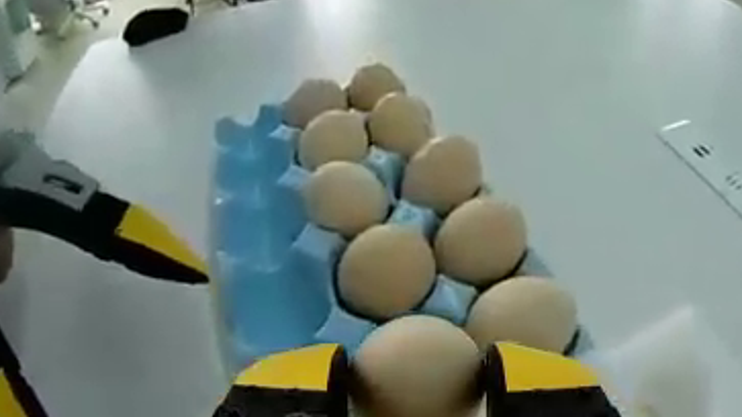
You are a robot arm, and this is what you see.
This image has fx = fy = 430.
In this image, would the blue egg tray @ (274, 262) be right or left of the tan egg @ (442, 172)?
Answer: left
Based on the image, is the tan egg @ (442, 172) less than 9 centimeters across?
Answer: yes
Toward the tan egg @ (442, 172), does the blue egg tray @ (274, 262) need to move up or down in the image?
Answer: up
